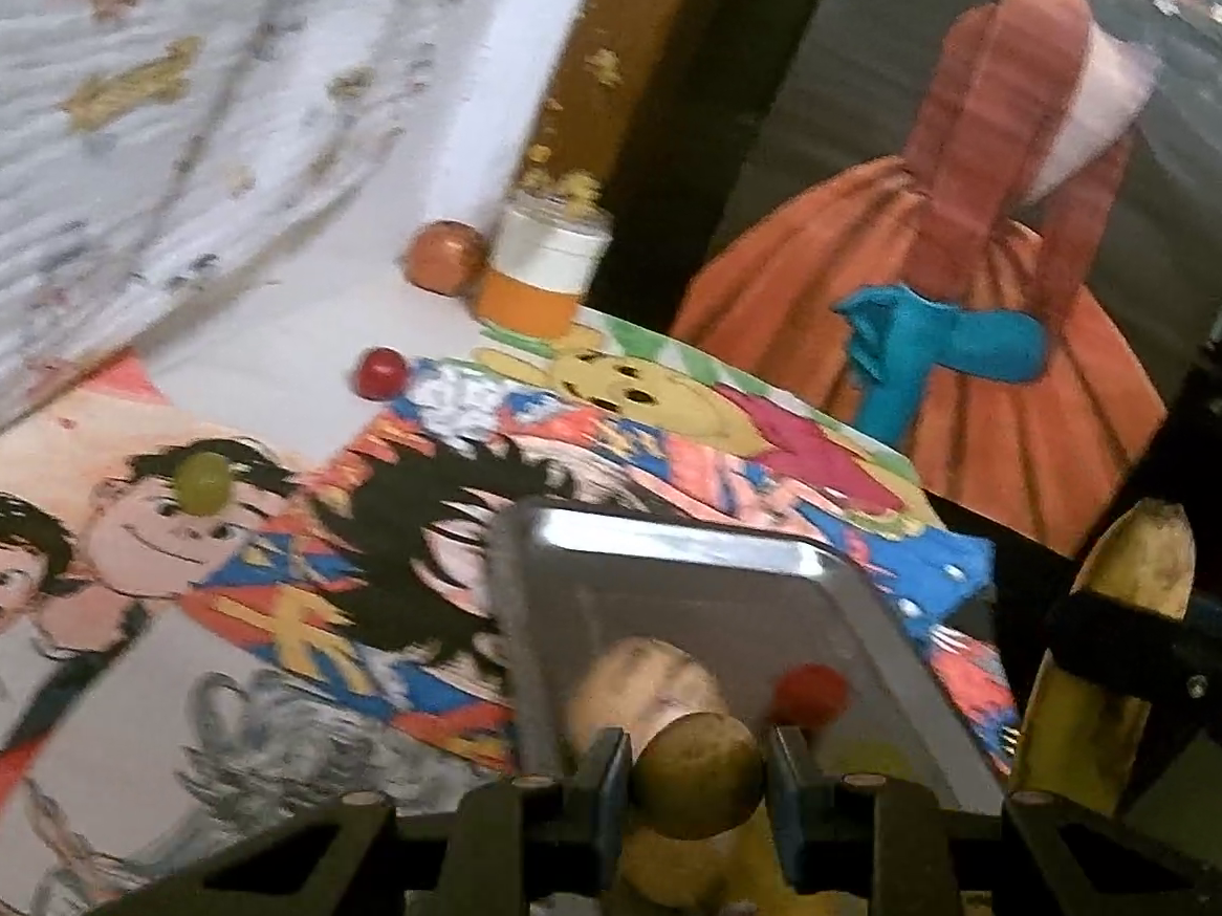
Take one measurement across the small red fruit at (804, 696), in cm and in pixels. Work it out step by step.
Physical size ≈ 3.1 cm
Edge pixels: (775, 686), (844, 710)
Apparent size = sqrt((844 - 775)^2 + (710 - 686)^2) = 73 px
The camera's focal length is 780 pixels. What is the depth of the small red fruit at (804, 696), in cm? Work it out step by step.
Depth = focal length * physical size / apparent size = 780 * 3.1 / 73 = 33.1 cm
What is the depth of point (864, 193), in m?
0.78
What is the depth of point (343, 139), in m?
0.38
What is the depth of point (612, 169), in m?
0.61
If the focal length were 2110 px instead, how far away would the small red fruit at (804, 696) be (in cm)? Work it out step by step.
Depth = focal length * physical size / apparent size = 2110 * 3.1 / 73 = 89.6 cm
